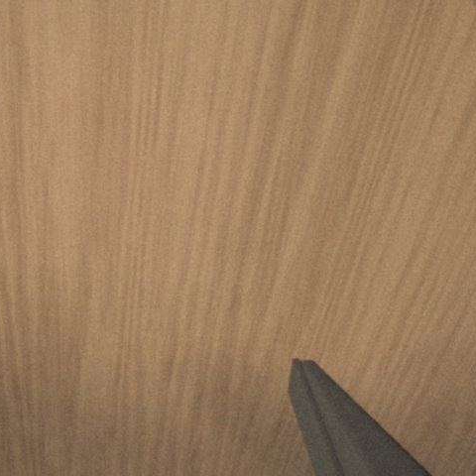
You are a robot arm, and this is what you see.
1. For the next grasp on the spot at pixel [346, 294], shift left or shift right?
Right
